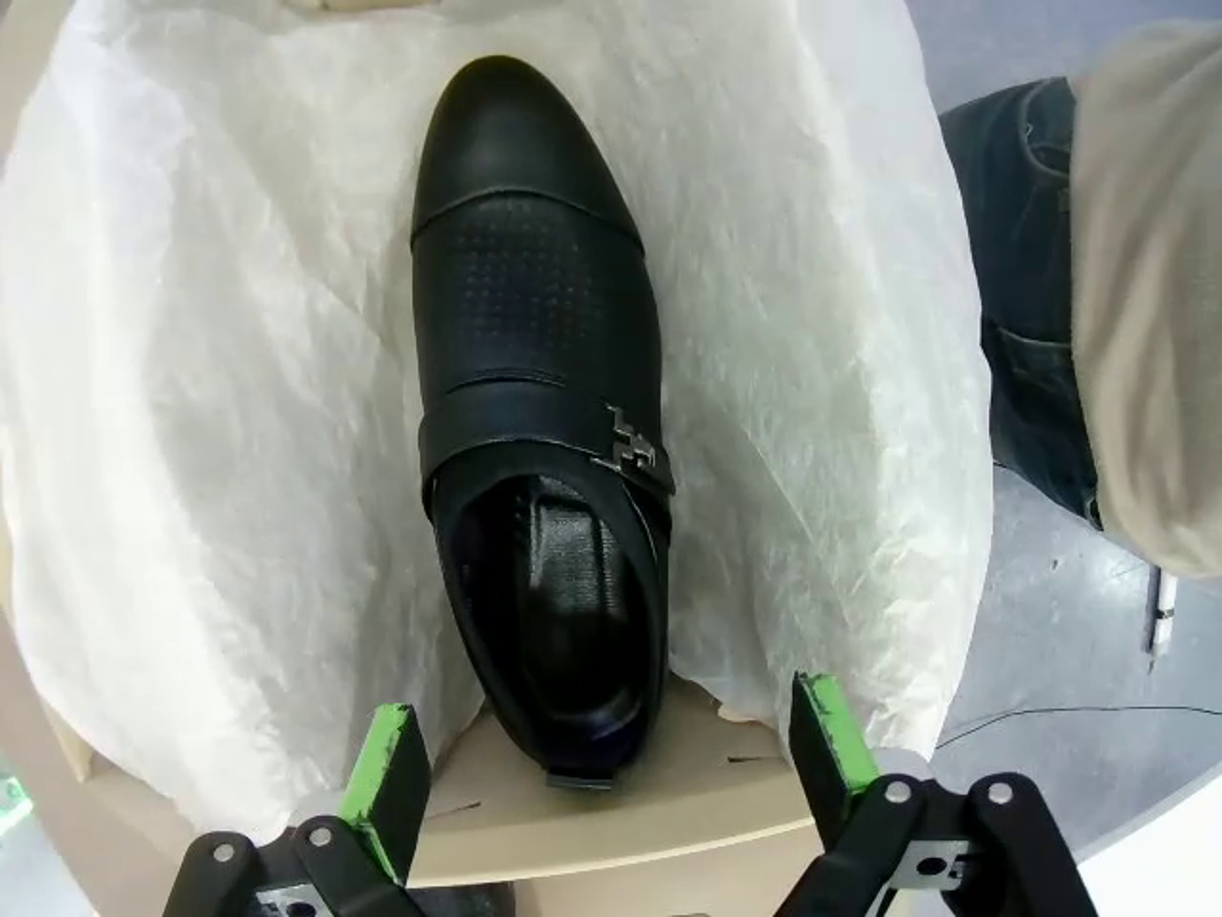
| the boxed shoe span across | 8.1 cm |
